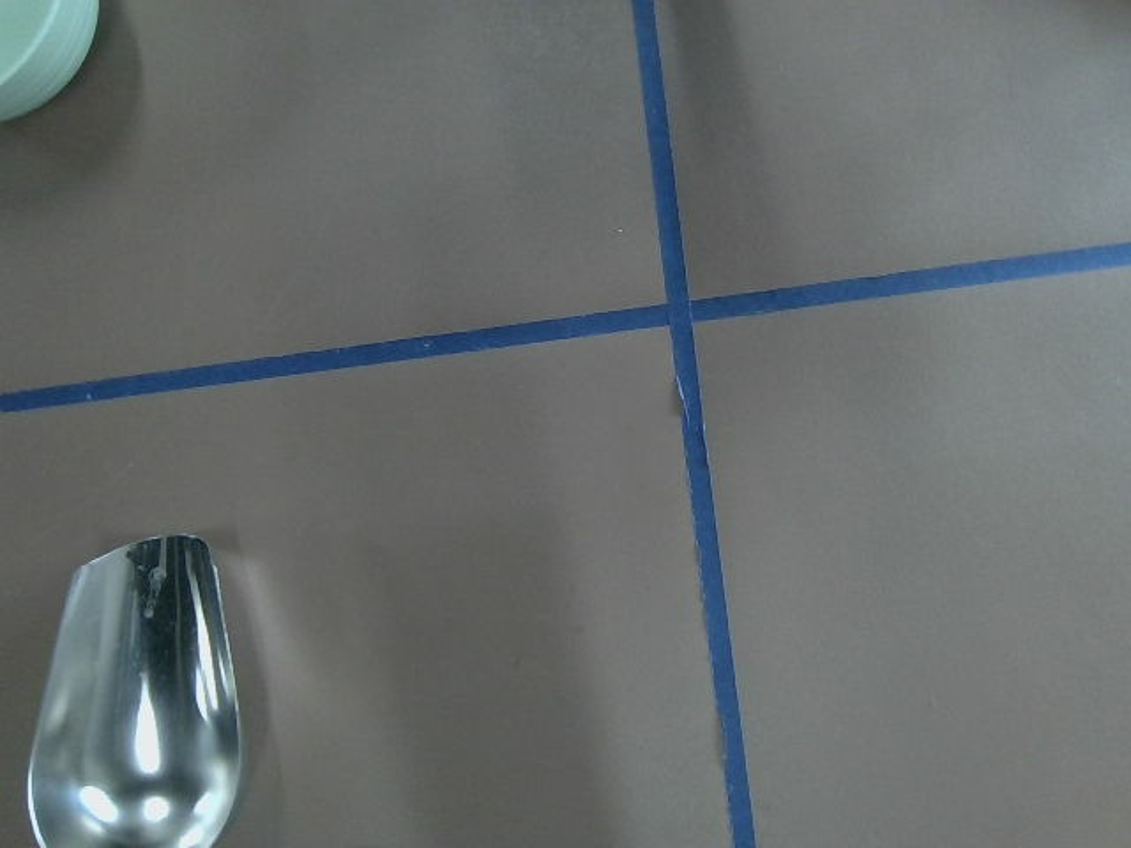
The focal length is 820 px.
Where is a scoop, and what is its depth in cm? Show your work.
Position in the image: (135, 749)
Edge pixels: (46, 691), (235, 691)
Size in the image = 235 - 46 = 189 px
True size ≈ 8.2 cm
Depth = focal length · true size / size in the image = 820 · 8.2 / 189 = 35.6 cm
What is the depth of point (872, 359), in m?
0.366
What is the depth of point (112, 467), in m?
0.395
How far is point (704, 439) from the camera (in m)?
0.371
